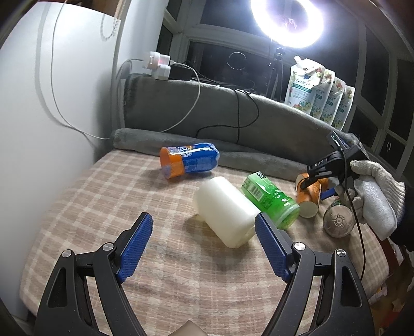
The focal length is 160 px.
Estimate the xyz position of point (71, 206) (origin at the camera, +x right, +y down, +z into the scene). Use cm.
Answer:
(-24.1, 6.3, 21.1)

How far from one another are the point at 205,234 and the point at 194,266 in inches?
2.40

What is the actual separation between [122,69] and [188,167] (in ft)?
1.272

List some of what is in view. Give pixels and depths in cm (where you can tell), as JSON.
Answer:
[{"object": "white wall", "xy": [39, 129]}, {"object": "green tea cup", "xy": [269, 199], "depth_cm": 26.3}, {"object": "blue-and-orange cup", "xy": [189, 161], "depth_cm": 32.6}, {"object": "white cup", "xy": [227, 212], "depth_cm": 20.8}]

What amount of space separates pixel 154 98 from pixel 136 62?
0.231 m

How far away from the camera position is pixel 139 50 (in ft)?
1.398

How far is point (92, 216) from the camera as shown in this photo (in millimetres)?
212

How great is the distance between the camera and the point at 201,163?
34.5cm

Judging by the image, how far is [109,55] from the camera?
299 millimetres

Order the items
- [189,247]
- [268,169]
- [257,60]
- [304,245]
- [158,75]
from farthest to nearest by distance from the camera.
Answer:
[257,60] > [268,169] > [158,75] > [189,247] > [304,245]

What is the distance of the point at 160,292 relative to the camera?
14.6 centimetres

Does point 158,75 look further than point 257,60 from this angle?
No

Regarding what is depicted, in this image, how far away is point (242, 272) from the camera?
189 millimetres

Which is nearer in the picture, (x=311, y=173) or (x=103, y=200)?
(x=103, y=200)

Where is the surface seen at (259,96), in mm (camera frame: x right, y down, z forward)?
(152, -206, 382)

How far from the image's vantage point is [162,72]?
0.340m

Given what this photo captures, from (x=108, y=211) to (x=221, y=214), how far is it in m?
0.189

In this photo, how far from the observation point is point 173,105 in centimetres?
39.8
